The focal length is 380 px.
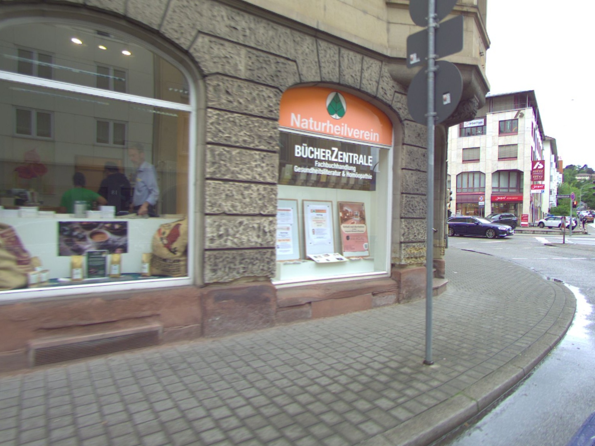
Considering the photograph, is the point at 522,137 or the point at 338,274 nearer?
the point at 338,274

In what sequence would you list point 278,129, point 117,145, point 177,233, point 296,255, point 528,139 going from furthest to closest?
point 528,139, point 117,145, point 296,255, point 278,129, point 177,233

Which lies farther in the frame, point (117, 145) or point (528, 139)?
point (528, 139)

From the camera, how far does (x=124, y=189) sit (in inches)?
230

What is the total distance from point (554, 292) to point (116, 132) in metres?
9.27

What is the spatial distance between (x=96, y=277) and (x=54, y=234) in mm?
613

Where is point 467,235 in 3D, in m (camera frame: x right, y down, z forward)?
(11.47, 0.82, 25.75)

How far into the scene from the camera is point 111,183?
5697 millimetres

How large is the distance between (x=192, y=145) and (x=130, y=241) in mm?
1317

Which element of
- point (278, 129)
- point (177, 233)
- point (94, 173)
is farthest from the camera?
point (94, 173)

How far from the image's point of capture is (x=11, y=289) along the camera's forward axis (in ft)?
11.4

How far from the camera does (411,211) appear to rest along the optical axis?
6.23 meters

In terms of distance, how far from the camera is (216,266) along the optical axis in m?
4.35

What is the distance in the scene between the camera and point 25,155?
7.25 m

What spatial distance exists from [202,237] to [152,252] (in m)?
0.65

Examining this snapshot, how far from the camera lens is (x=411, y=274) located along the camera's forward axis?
20.5 ft

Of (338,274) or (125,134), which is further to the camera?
(125,134)

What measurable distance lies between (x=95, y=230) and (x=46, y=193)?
13.6 feet

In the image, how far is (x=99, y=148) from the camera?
7.97 m

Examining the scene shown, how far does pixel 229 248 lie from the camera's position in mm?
4453

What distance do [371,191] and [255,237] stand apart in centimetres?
284

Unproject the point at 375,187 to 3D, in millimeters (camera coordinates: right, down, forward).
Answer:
(1381, -601, 6736)

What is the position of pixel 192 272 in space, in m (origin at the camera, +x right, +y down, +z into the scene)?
(-1.19, 0.54, 4.39)
